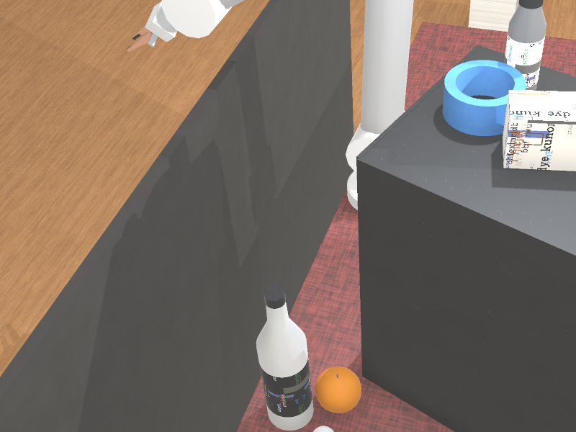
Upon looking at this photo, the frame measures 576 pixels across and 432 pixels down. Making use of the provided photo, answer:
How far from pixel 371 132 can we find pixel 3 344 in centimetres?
148.2

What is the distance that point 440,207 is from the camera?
100.1cm

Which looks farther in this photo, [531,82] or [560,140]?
[531,82]

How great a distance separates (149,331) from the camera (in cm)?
142.7

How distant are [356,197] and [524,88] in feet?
2.109

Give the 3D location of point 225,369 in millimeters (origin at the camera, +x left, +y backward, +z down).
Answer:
(141, -1839, 348)

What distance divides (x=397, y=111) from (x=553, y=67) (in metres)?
0.669

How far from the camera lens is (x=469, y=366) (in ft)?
3.817

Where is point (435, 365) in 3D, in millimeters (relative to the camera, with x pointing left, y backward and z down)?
(-221, -1220, 224)

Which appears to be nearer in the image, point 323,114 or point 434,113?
point 434,113

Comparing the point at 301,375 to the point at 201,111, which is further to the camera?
the point at 201,111

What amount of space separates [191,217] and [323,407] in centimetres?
43.0

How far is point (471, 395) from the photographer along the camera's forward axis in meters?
1.204

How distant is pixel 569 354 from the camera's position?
1.009 m

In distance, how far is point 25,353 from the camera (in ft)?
3.597

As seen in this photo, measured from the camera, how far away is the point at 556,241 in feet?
3.018

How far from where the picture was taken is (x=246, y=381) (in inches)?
78.70
